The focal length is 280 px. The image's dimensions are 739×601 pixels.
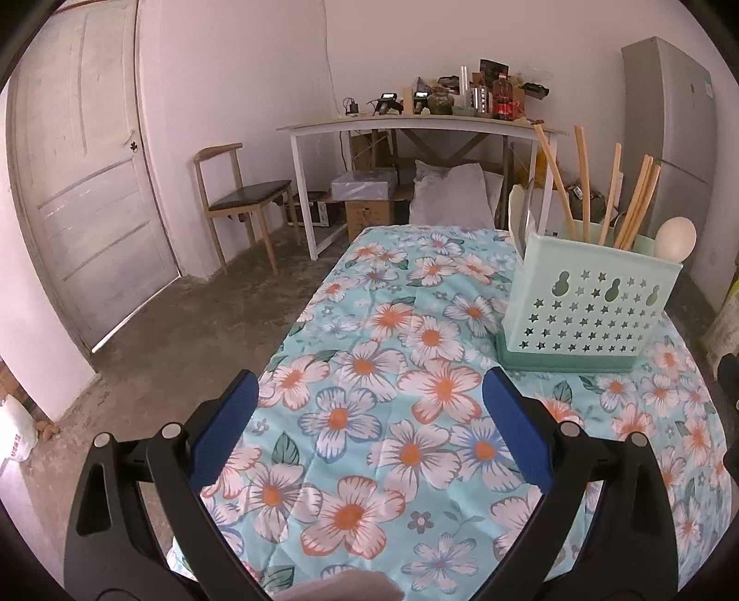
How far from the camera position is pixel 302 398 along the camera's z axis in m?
0.237

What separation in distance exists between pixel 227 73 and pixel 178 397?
1.809 m

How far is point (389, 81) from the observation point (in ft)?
6.155

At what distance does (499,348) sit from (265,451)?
24.6 cm

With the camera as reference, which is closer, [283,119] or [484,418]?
[484,418]

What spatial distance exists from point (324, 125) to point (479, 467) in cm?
127.1

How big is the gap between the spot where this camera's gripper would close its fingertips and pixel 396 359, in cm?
13.5

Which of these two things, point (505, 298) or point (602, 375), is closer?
point (602, 375)

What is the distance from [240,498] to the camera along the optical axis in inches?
6.37

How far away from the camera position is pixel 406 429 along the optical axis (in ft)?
0.689

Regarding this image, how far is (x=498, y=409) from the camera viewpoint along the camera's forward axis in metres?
0.092

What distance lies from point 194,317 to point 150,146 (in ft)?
3.281

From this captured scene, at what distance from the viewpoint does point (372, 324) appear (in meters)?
0.311

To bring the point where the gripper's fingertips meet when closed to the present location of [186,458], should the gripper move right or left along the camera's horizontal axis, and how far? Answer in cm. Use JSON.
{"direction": "left", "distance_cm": 5.1}

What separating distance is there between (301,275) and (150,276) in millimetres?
966

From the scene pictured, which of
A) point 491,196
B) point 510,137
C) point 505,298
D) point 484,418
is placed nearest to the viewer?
point 484,418

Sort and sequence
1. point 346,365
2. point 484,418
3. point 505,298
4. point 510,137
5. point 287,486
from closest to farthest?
point 287,486
point 484,418
point 346,365
point 505,298
point 510,137

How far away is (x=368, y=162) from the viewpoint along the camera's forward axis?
1791mm

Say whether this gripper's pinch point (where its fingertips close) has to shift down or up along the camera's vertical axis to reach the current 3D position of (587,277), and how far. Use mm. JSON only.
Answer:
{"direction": "up", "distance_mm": 49}

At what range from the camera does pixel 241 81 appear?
4.306 ft

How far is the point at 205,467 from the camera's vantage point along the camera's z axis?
0.060 meters

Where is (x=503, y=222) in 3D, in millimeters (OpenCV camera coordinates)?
(833, -453, 1615)

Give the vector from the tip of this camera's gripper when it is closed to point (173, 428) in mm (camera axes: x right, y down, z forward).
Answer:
(-58, 5, -69)

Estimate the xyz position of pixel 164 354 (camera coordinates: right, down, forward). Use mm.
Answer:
(-900, 263, 975)

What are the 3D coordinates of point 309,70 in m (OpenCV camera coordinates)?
(-0.525, -1.878, 1.807)

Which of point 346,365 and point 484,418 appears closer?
point 484,418

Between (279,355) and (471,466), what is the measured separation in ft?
0.754
